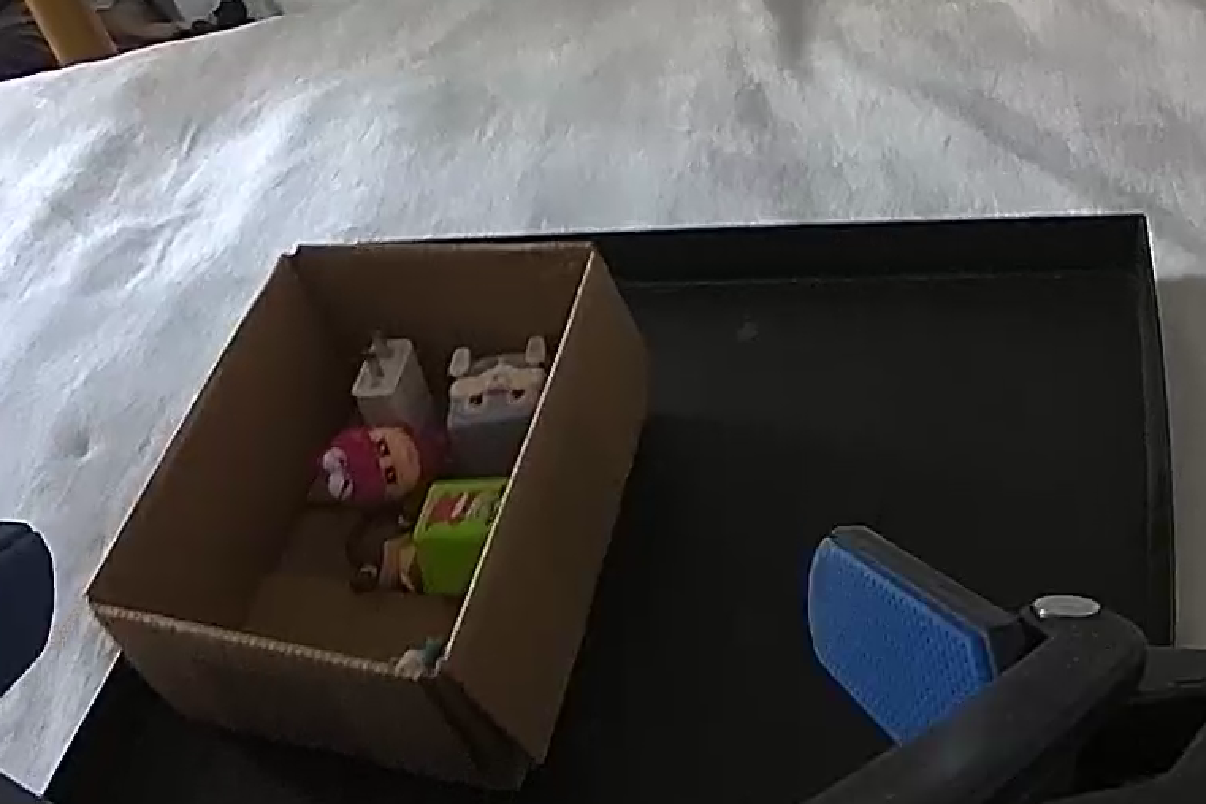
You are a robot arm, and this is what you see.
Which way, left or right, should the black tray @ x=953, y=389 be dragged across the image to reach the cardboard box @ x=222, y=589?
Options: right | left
left

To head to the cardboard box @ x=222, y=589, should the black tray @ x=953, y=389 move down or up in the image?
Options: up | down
down

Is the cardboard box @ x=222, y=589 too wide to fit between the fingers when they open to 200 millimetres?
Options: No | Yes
No

